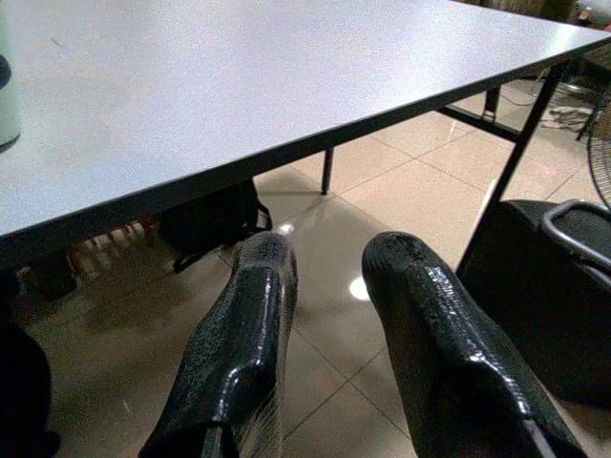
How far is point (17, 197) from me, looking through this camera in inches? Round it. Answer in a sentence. The camera is 7 inches from point (17, 197).
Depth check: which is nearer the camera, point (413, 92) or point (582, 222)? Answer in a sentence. The nearer one is point (413, 92).
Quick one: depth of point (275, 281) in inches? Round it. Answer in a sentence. Its depth is about 3 inches.
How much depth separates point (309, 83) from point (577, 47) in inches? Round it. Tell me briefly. 10 inches farther.
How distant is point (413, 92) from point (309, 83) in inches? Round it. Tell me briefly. Close to 4 inches.
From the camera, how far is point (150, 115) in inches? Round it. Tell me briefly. Depth: 10 inches.
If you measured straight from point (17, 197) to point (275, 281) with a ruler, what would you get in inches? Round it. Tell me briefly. About 7 inches, straight-line.
